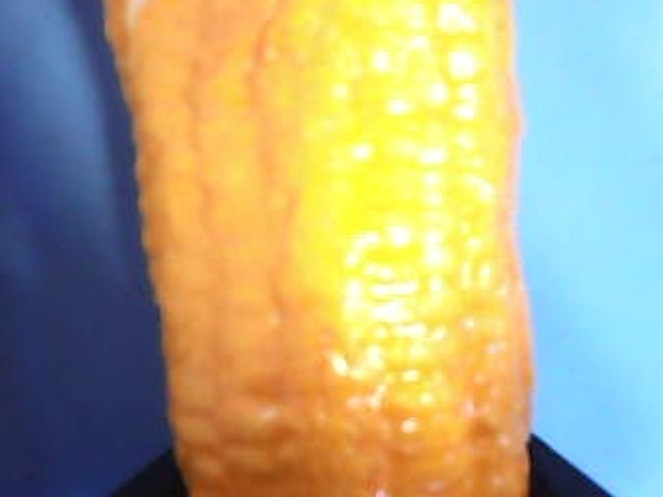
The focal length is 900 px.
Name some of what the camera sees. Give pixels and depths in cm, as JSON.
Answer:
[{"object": "cob", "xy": [329, 245], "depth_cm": 9.3}]

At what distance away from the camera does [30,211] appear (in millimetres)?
142

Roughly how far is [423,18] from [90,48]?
0.066 meters

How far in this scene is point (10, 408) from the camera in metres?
0.126

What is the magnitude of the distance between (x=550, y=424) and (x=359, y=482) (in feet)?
0.241

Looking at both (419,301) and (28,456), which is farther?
(28,456)

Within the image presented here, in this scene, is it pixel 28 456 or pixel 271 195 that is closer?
pixel 271 195

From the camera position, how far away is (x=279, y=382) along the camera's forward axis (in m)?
0.096

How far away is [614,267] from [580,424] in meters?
0.030

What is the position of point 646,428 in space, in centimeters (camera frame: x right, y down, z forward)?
(5.8, 3.3, 16.5)

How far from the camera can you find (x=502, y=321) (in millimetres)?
102

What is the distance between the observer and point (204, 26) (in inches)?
3.72

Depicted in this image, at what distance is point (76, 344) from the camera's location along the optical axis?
0.136m

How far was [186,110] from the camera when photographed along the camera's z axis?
0.096m

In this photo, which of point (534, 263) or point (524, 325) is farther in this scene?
point (534, 263)

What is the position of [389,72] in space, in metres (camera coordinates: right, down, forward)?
(0.006, -0.018, 0.094)

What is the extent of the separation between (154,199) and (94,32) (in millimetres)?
53

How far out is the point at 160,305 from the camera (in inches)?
4.05
